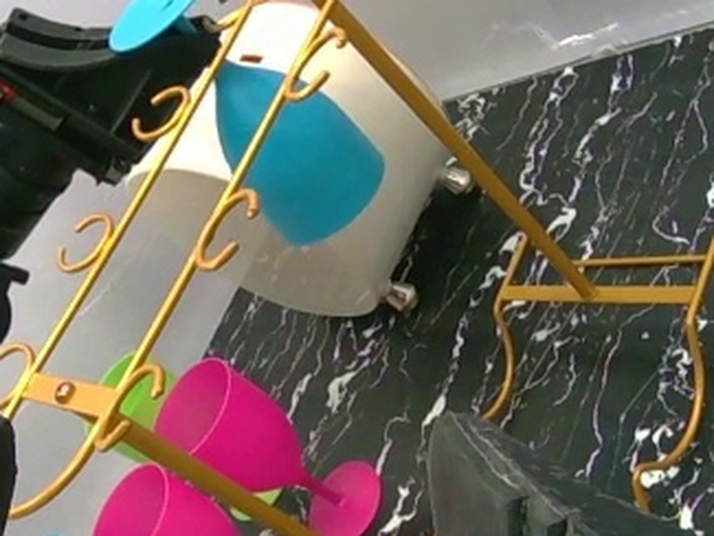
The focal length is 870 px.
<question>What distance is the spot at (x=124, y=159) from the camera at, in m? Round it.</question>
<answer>About 0.49 m.</answer>
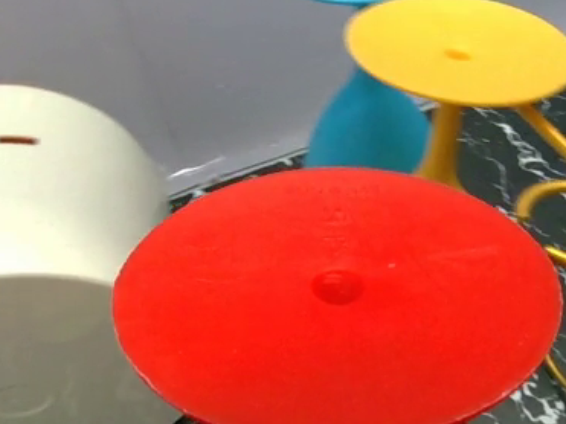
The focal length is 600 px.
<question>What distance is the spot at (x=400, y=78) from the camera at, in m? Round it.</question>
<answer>About 0.18 m.</answer>
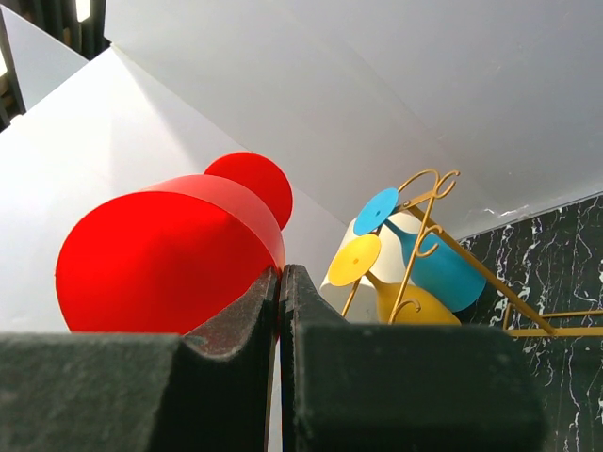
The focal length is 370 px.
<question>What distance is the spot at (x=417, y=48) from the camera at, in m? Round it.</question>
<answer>About 0.62 m.</answer>
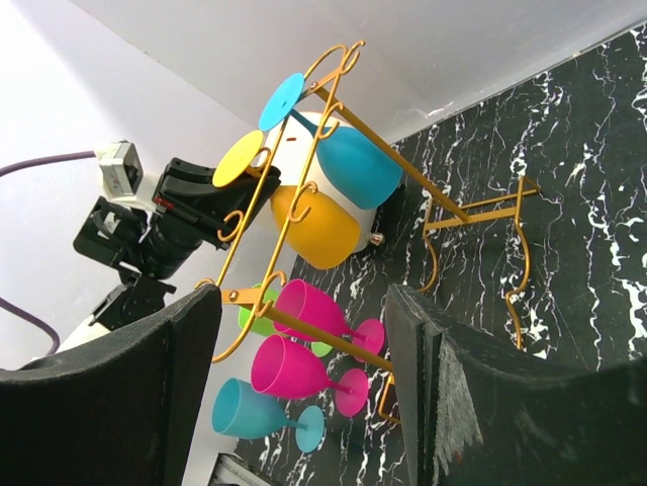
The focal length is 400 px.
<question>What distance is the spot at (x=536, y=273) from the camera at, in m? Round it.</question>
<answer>About 0.48 m.</answer>
